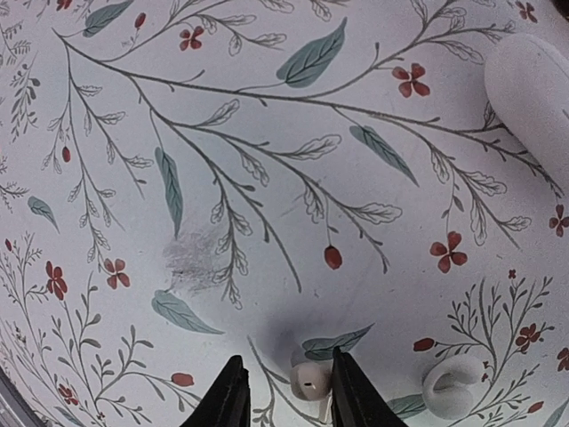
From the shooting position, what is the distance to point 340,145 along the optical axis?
0.10 metres

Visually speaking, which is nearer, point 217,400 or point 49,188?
point 217,400

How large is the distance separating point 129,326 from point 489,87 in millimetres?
171

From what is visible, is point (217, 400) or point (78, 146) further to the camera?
point (78, 146)

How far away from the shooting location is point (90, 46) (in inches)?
4.47

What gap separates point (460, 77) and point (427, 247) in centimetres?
6.4

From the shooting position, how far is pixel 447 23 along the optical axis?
9.1 centimetres

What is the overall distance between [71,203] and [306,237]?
4.28 inches

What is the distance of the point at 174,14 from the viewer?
0.349 ft

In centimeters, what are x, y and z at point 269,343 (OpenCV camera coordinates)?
(-0.6, 4.9, 10.7)

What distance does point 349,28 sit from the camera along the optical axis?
9.7 centimetres

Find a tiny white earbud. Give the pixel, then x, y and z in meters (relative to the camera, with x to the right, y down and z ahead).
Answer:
[309,381], at (0.008, 0.057, 0.092)

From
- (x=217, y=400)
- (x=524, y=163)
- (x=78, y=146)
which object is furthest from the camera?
(x=78, y=146)

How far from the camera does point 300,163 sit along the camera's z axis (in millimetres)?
102

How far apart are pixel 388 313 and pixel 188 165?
0.09 meters

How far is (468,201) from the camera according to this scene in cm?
9.4

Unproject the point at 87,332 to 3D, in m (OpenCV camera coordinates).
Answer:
(-0.098, 0.060, 0.120)

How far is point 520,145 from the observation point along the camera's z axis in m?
0.09
